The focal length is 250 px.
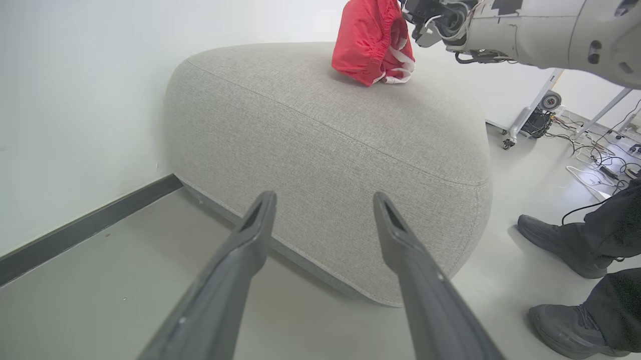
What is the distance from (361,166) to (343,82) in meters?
0.16

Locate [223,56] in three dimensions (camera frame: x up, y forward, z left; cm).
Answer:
(21.4, 38.3, 15.7)

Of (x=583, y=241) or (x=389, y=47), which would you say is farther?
(x=583, y=241)

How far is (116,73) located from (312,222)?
15.34 inches

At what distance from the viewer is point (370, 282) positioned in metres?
0.37

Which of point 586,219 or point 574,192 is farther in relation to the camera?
point 574,192

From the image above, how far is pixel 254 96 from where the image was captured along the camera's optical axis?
34.3 cm

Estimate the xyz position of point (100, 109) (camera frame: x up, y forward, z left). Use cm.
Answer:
(13.0, 37.3, 35.3)

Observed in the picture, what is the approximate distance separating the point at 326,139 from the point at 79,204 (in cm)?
45.2

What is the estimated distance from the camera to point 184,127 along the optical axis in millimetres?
401

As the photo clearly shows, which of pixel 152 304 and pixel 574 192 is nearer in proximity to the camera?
pixel 152 304

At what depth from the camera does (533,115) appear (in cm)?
160.0

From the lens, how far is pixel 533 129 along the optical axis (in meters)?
1.63

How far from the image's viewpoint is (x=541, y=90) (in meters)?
1.31

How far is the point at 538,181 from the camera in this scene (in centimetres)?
115.6

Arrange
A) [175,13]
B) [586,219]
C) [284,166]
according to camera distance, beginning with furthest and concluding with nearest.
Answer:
1. [586,219]
2. [175,13]
3. [284,166]

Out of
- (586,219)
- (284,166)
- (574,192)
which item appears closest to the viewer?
(284,166)

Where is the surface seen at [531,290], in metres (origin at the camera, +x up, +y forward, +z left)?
(-0.267, 0.629, -0.559)

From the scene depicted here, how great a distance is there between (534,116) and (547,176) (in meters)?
0.62

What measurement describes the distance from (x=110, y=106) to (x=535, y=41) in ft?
2.09

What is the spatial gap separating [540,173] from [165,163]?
164.6 centimetres

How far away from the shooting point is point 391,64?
0.39 m

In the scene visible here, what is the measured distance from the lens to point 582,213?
1012mm
